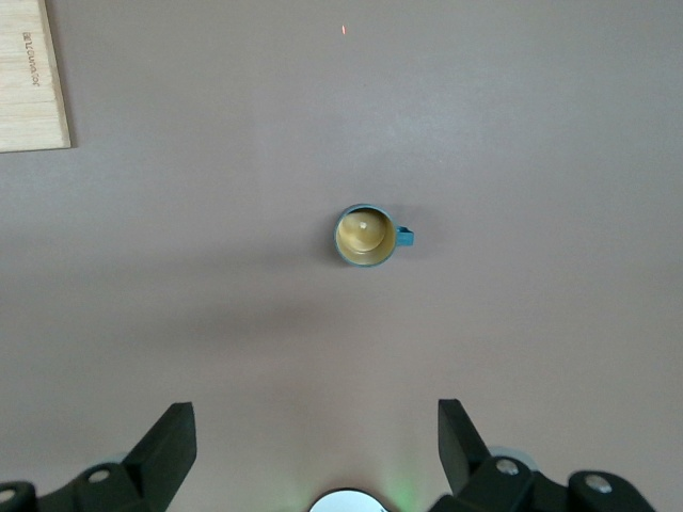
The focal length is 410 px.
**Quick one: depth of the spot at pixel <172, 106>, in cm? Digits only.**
60.2

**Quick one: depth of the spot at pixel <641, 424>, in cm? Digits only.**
68.0

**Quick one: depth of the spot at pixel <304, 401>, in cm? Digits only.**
68.5

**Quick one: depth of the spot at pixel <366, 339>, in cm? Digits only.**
66.3

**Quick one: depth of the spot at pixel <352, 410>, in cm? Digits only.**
68.6

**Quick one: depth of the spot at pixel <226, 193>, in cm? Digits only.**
62.4

